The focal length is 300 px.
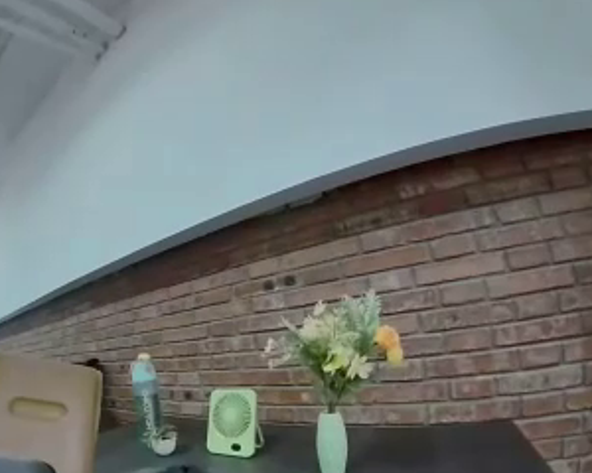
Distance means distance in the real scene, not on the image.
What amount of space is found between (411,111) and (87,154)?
1.40m

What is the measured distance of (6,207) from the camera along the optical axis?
1753 mm

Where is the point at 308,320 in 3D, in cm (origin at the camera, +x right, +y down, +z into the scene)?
(2.5, 13.6, 49.2)

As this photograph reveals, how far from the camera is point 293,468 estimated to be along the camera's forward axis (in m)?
0.50

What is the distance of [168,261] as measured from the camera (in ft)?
3.68

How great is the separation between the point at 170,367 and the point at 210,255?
47.3 cm

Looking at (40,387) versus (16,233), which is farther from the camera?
(16,233)

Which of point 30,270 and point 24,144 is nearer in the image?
point 30,270

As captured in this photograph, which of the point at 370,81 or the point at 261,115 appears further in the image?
the point at 261,115

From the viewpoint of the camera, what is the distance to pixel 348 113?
0.84m

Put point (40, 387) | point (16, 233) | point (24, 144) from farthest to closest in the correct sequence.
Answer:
1. point (24, 144)
2. point (16, 233)
3. point (40, 387)

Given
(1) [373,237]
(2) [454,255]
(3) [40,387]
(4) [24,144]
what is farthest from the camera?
(4) [24,144]

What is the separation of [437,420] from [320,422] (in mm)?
396

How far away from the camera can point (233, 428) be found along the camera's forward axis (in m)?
0.60

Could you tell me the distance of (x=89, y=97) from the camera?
1.43m

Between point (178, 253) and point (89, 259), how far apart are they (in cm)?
45.7

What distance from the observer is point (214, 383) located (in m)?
0.92

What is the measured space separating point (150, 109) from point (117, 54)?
64.0 centimetres

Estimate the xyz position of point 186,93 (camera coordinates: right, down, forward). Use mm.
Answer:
(-377, -563, 1095)

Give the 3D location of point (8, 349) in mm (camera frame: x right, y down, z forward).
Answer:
(-2449, 851, 1653)

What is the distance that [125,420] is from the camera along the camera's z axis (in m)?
1.01

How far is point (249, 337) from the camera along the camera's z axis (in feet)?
3.03

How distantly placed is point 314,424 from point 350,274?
1.457ft
